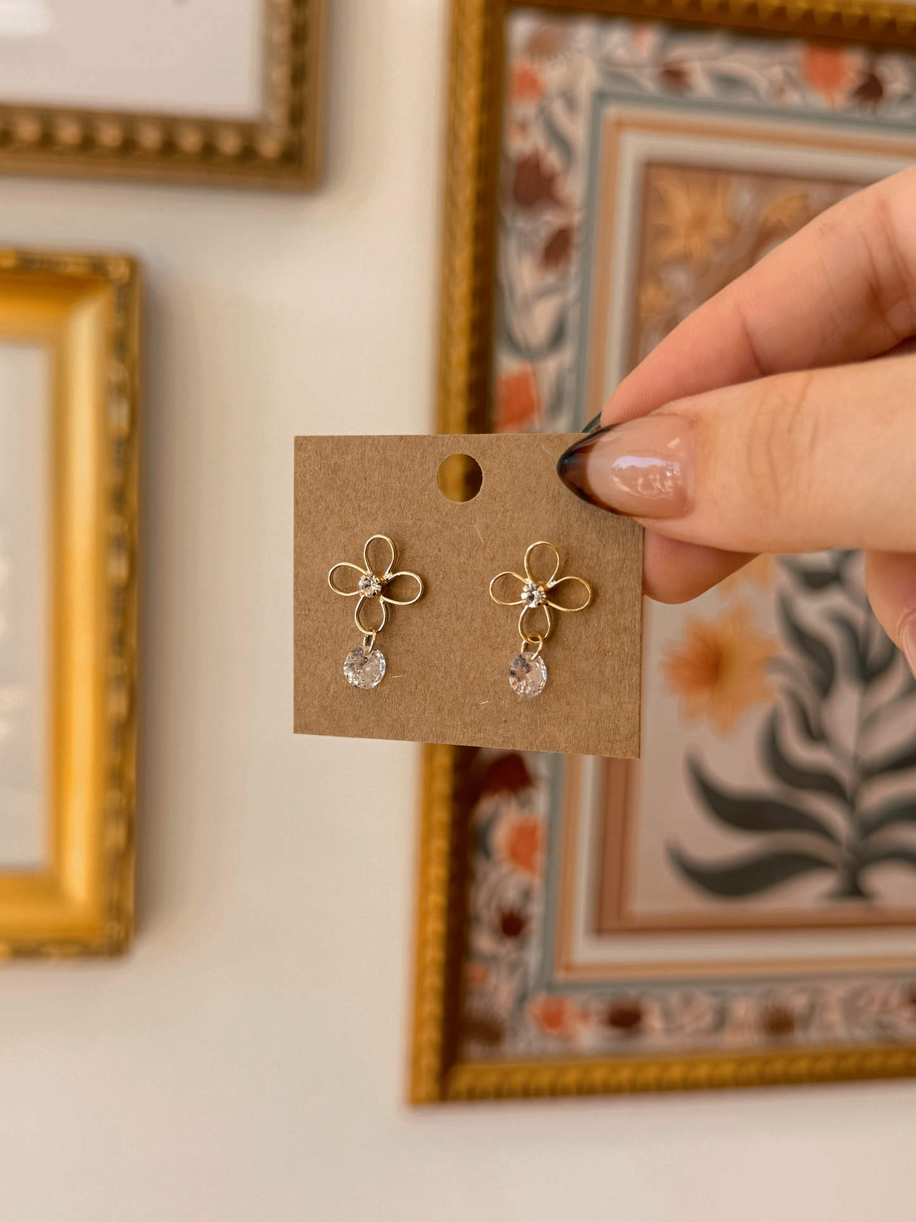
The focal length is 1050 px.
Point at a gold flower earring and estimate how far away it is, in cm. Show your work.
Pixel: (532, 604)
Edges: (524, 695), (545, 540)
Span in pixels = √((545 - 524)² + (695 - 540)²) = 156 px
Actual span ≈ 2.2 cm
Distance from the camera = focal length · actual span / span in pixels = 1050 · 2.2 / 156 = 14.8 cm
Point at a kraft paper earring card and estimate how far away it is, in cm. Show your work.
Pixel: (462, 598)
Edges: (296, 512), (638, 686)
Span in pixels = √((638 - 296)² + (686 - 512)²) = 384 px
Actual span ≈ 5.5 cm
Distance from the camera = focal length · actual span / span in pixels = 1050 · 5.5 / 384 = 15.0 cm
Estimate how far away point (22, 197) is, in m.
0.221
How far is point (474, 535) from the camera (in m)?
0.148
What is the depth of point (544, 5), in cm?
22.2
